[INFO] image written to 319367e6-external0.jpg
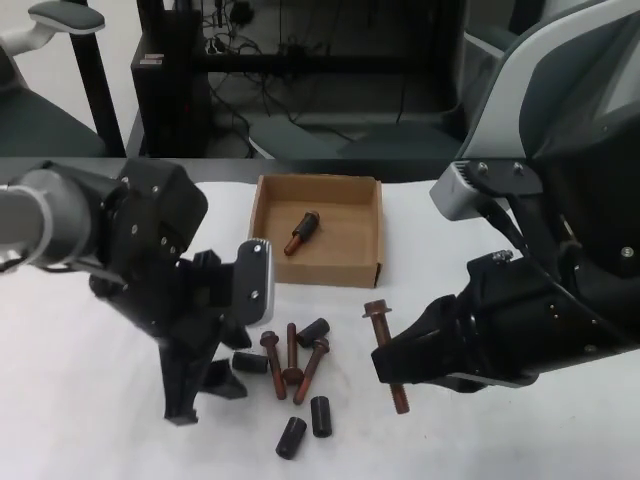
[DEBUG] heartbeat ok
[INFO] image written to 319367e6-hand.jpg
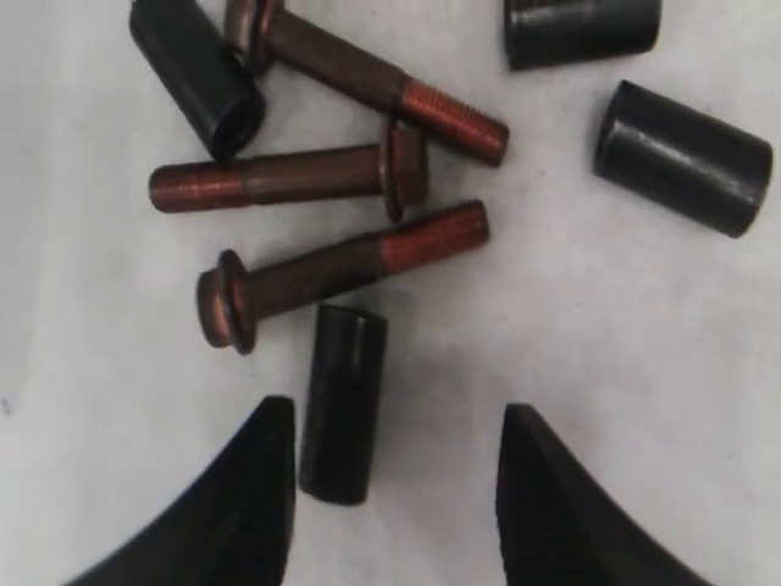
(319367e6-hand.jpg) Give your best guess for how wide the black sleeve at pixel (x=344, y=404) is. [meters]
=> 0.017 m
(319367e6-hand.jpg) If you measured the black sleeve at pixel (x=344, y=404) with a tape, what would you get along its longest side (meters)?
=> 0.045 m
